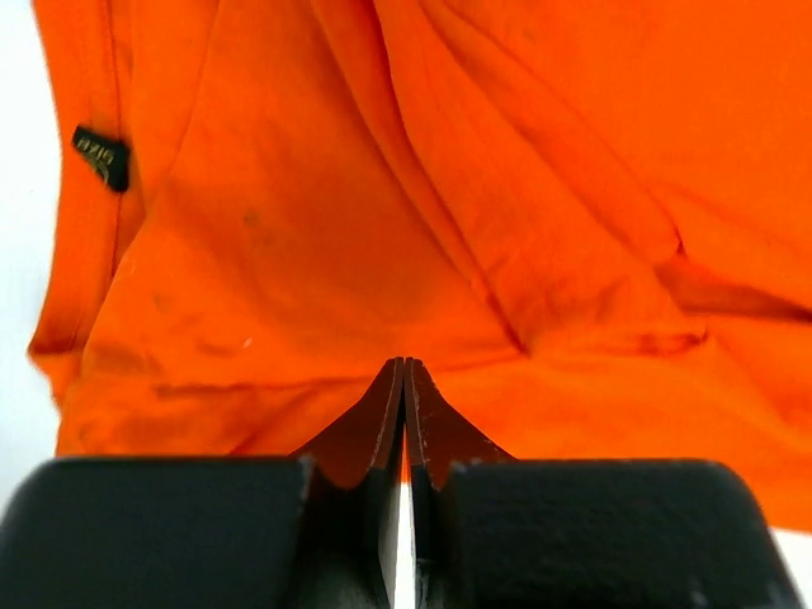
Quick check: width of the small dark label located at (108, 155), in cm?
1.2 cm
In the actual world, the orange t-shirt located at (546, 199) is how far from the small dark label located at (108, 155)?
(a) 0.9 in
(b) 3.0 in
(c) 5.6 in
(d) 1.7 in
c
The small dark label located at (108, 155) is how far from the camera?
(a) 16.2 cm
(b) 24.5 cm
a
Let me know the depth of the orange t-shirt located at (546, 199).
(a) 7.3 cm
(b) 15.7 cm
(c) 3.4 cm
b
